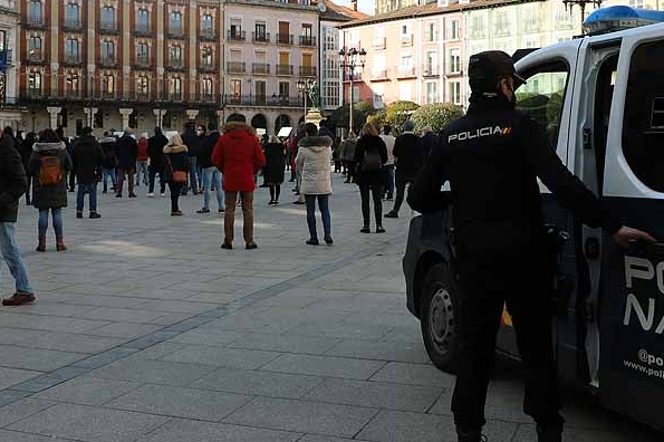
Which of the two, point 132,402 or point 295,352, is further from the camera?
point 295,352

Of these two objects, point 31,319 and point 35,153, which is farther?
point 35,153

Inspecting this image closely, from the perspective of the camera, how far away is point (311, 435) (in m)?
4.95

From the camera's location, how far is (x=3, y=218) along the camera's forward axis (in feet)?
27.9

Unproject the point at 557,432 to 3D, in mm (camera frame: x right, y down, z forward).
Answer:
(954, 894, 4305)

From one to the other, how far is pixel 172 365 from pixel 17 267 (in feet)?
9.50

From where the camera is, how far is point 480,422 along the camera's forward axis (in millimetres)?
4317

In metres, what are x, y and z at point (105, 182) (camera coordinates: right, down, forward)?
(-6.28, -1.06, 26.44)

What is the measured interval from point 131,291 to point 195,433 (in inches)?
182

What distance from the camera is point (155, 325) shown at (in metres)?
7.69

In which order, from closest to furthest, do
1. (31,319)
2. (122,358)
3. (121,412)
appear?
(121,412), (122,358), (31,319)

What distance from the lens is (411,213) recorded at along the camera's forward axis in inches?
719

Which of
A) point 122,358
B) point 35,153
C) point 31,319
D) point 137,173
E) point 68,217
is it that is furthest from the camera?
point 137,173

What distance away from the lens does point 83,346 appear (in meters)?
6.92

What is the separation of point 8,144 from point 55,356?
2870 millimetres

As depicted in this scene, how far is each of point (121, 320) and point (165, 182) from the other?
18.5 meters

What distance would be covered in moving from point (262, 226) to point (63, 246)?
14.4ft

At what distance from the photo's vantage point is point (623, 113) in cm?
450

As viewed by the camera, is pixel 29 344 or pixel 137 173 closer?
pixel 29 344

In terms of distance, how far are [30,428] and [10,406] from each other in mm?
453

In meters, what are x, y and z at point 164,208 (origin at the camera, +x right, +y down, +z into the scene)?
(-3.62, -0.28, 20.72)

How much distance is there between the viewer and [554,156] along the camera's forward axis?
163 inches

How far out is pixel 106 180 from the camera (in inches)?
1035
